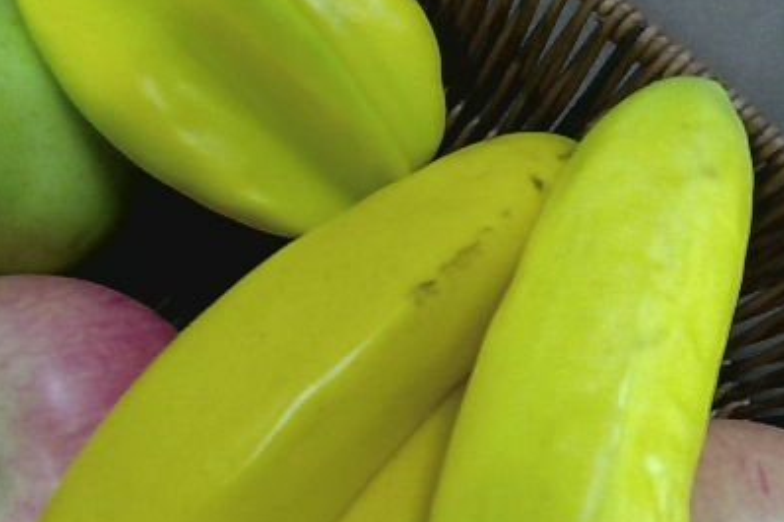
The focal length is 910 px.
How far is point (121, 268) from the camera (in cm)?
24.1
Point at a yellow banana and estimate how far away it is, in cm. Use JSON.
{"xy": [229, 457], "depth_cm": 14.7}
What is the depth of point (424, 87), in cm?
20.4
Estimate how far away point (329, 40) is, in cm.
18.8
